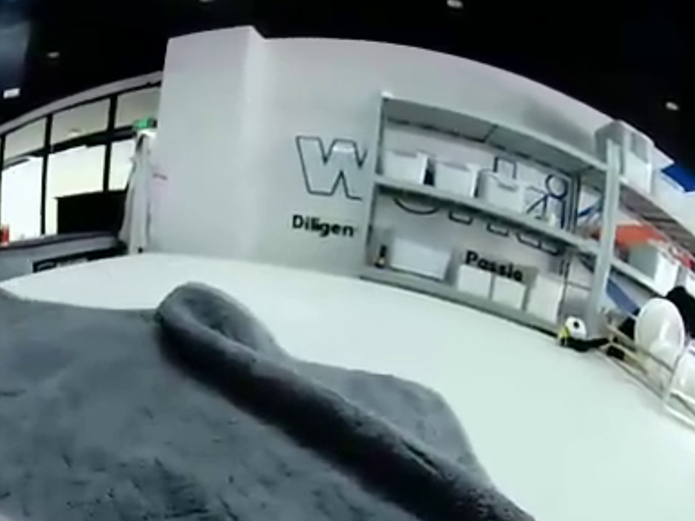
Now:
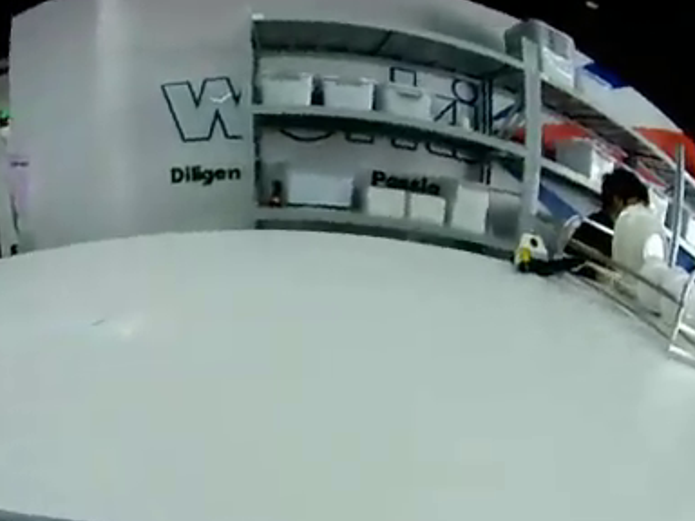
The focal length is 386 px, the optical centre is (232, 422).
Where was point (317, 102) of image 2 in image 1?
[429, 181]
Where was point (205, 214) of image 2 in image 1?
[316, 261]
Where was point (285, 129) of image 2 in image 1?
[398, 199]
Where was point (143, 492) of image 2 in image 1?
[343, 356]
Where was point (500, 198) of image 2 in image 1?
[573, 291]
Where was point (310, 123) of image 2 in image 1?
[420, 199]
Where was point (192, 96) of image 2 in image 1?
[321, 153]
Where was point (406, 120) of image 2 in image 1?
[501, 210]
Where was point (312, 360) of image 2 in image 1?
[408, 342]
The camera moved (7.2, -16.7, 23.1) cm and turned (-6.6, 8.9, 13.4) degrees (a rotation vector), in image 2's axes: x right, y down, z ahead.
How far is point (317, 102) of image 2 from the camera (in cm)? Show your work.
In image 1: (429, 181)
Lens distortion: too large to triangulate
Depth ~ 144.5 cm
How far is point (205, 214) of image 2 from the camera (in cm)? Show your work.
In image 1: (316, 261)
Lens distortion: too large to triangulate
Depth ~ 221.1 cm
